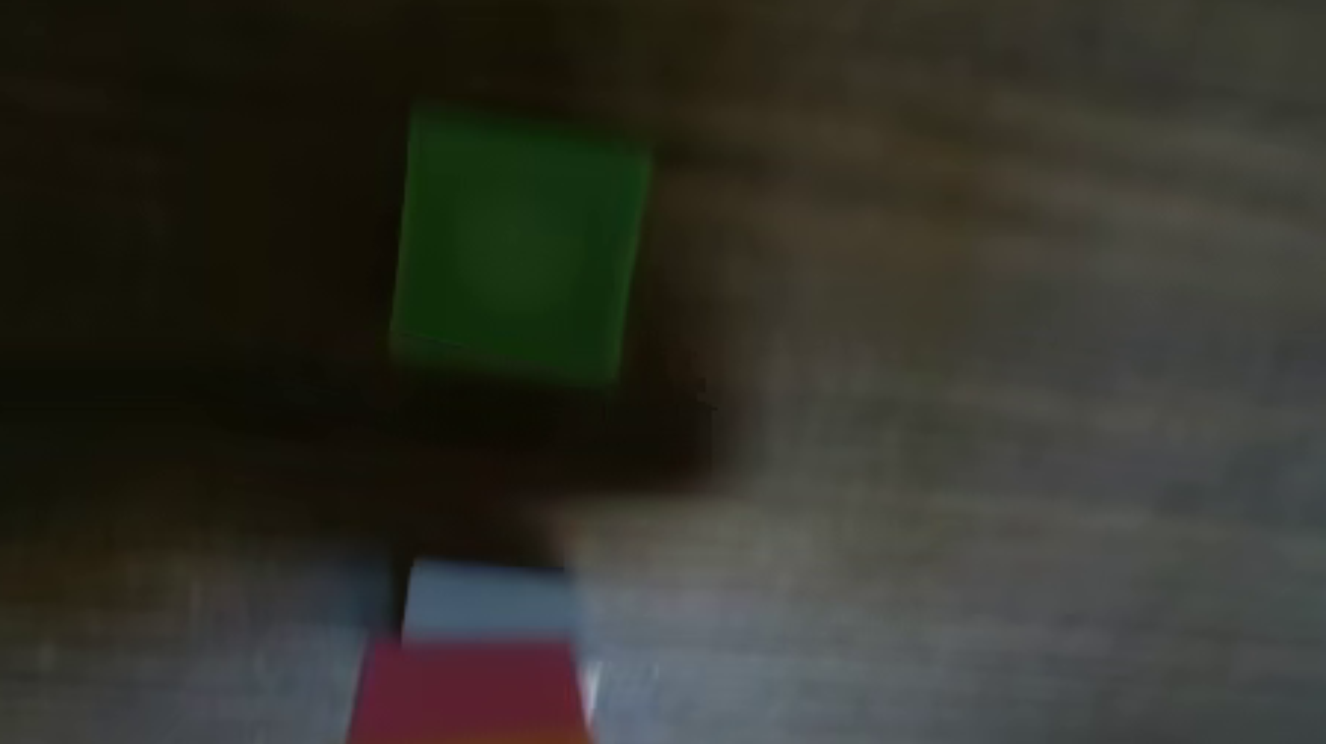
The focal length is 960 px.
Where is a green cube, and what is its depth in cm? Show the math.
Location: (527, 190)
Edge pixels: (498, 371), (534, 126)
Span in the image = sqrt((534 - 498)^2 + (371 - 126)^2) = 248 px
True span ≈ 2.6 cm
Distance = focal length * true span / span in the image = 960 * 2.6 / 248 = 10.1 cm
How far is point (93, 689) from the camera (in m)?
0.14
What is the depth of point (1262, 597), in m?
0.15
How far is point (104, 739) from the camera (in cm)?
14.8
